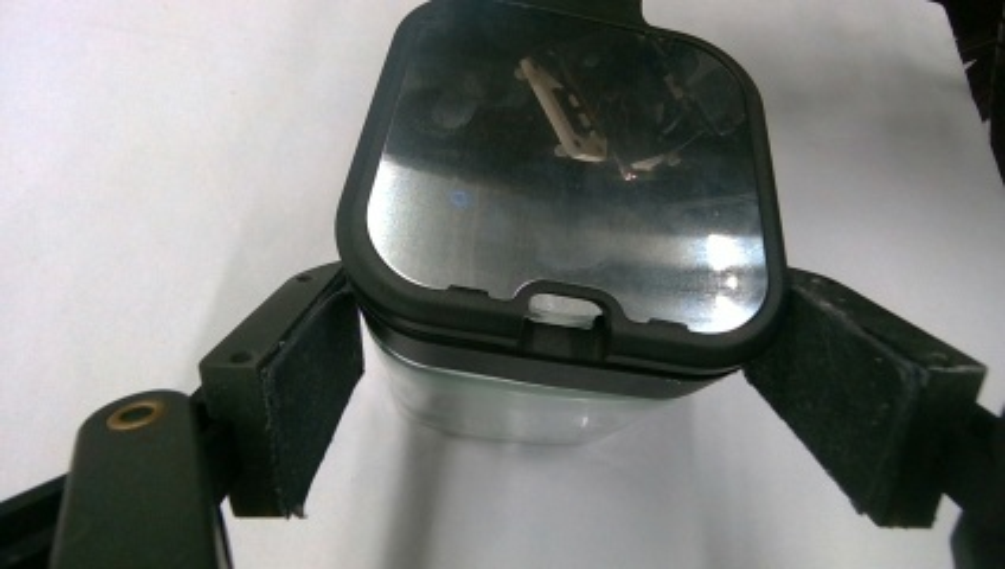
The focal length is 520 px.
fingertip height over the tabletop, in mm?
52 mm
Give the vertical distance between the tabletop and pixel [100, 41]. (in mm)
0 mm
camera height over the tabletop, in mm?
155 mm
